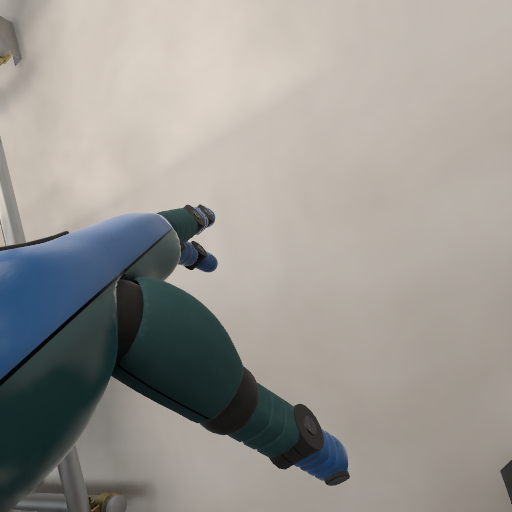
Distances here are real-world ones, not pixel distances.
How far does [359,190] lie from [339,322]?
10.66 inches

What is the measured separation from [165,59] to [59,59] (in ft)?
1.54

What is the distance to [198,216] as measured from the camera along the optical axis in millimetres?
180

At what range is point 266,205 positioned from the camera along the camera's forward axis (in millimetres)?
718

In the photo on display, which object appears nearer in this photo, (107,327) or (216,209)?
(107,327)

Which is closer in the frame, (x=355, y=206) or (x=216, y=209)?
(x=355, y=206)

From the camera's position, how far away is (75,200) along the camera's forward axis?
1.03 meters

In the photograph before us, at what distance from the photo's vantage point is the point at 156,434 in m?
0.92

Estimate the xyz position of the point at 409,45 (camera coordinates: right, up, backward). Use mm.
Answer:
(278, 381, -571)

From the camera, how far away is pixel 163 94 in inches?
33.05

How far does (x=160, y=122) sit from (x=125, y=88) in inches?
6.90

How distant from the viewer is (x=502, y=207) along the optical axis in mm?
521

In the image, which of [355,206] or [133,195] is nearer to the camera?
[355,206]

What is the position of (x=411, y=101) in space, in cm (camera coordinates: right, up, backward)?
(28.3, 28.1, -57.4)

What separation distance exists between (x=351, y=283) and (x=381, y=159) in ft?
0.81

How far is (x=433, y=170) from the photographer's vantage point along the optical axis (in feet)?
1.85

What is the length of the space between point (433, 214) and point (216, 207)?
18.50 inches

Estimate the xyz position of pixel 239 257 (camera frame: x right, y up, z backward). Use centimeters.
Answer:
(-4.0, -0.4, -75.7)

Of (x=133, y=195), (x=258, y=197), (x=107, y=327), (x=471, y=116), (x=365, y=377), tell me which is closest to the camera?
(x=107, y=327)

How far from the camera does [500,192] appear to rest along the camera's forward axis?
521 millimetres

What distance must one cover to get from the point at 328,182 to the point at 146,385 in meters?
0.62

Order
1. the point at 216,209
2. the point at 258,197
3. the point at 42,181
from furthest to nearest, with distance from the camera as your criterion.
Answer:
the point at 42,181 > the point at 216,209 > the point at 258,197

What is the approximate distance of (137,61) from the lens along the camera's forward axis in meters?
0.88
